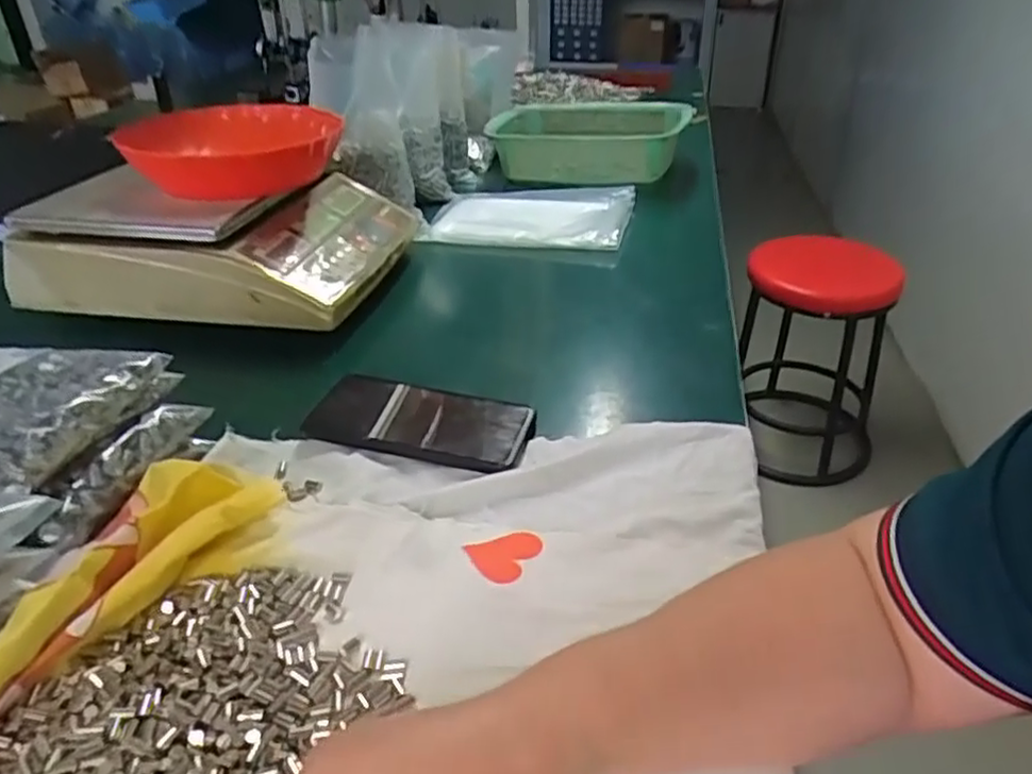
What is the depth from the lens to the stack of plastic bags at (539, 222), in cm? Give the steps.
Edges: (429, 220), (630, 220)
Real span across the line of sight ≈ 26.5 cm
Apparent span = 630 - 429 = 201 px
Focal length ≈ 720 px
Depth = focal length · real span / apparent span = 720 · 26.5 / 201 = 94.9 cm
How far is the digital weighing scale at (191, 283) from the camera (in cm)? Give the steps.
Edges: (10, 304), (418, 231)
Real span across the line of sight ≈ 44.2 cm
Apparent span = √((418 - 10)² + (304 - 231)²) = 414 px
Depth = focal length · real span / apparent span = 720 · 44.2 / 414 = 76.9 cm
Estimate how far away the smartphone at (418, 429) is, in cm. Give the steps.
Edges: (318, 404), (527, 443)
Real span across the line of sight ≈ 16.1 cm
Apparent span = √((527 - 318)² + (443 - 404)²) = 213 px
Depth = focal length · real span / apparent span = 720 · 16.1 / 213 = 54.4 cm
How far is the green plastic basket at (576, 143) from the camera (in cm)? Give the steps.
Edges: (485, 126), (688, 126)
Real span across the line of sight ≈ 31.1 cm
Apparent span = 688 - 485 = 203 px
Depth = focal length · real span / apparent span = 720 · 31.1 / 203 = 110.3 cm
